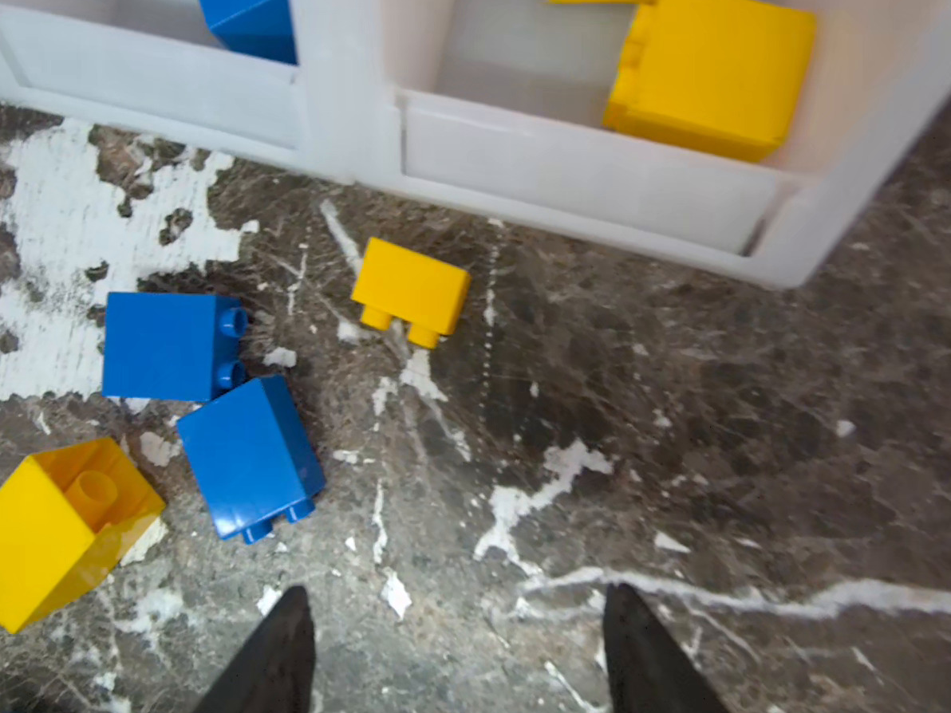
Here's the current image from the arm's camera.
Operator: In the camera image, with column numbers increasing leftward, does the small solid-blue studded plastic brick located at (169, 336) have a larger or smaller column number than the gripper?
[1] smaller
[2] larger
Robot: 2
Operator: Scrolling through this picture from its upper end, which of the small solid-blue studded plastic brick located at (169, 336) or the small yellow lego located at (69, 513) do you come across first?
[1] the small yellow lego
[2] the small solid-blue studded plastic brick
Robot: 2
